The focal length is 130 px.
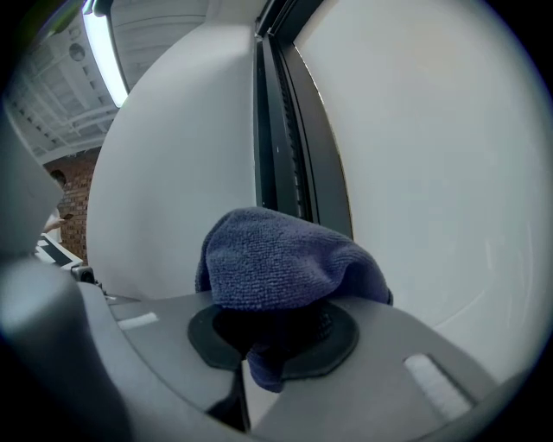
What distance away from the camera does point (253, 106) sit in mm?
205

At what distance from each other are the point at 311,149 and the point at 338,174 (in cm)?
4.8

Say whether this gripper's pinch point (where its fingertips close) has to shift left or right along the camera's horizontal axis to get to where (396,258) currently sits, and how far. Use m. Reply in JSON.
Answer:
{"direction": "right", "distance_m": 0.127}

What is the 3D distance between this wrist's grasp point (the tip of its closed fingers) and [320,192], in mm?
100

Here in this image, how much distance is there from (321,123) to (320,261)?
0.188m

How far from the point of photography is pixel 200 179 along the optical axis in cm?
17.3

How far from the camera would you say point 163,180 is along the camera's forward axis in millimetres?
151

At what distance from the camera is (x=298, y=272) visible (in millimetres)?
58

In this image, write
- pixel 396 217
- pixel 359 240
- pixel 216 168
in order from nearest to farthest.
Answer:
pixel 396 217 → pixel 359 240 → pixel 216 168

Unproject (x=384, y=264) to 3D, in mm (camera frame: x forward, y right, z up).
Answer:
(112, 115, -49)

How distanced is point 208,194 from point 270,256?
0.159 metres

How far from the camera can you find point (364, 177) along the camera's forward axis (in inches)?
5.24

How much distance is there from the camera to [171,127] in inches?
6.14

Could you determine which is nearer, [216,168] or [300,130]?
[300,130]

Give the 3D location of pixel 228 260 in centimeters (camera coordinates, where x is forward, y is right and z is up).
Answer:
(6.5, -2.5, -2.2)

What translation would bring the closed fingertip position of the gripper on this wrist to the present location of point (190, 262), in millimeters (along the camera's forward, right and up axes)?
(50, -111, -8)

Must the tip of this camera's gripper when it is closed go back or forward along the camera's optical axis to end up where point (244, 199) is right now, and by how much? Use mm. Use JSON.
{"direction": "forward", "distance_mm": 88}

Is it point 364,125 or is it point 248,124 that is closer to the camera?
point 364,125

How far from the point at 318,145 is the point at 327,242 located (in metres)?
0.128

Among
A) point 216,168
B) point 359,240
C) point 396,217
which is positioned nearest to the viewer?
point 396,217

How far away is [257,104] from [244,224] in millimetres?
235

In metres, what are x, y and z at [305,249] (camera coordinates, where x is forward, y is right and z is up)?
(0.066, 0.015, -0.016)

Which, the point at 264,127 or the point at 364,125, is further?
the point at 264,127

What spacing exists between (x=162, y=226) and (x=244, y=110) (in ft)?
0.830

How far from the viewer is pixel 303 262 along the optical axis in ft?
0.205

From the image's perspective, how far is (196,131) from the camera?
17.4cm

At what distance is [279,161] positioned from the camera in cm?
13.4
